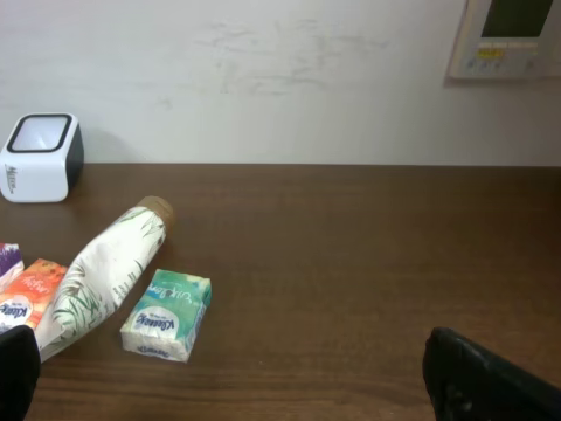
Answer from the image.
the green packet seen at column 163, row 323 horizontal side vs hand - left
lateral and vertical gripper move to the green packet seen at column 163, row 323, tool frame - left 5 cm and down 13 cm
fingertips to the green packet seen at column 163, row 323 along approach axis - 15 cm
